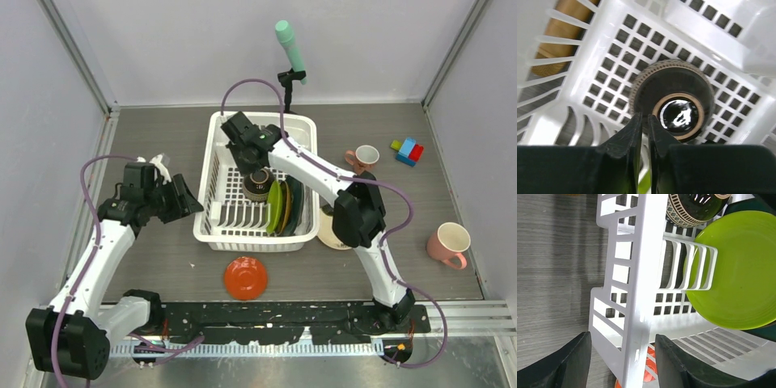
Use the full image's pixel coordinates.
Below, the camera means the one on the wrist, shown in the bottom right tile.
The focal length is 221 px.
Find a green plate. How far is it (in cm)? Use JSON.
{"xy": [746, 269], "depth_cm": 29.3}
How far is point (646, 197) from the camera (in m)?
0.126
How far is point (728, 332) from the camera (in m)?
0.375
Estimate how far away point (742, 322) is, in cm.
29.8
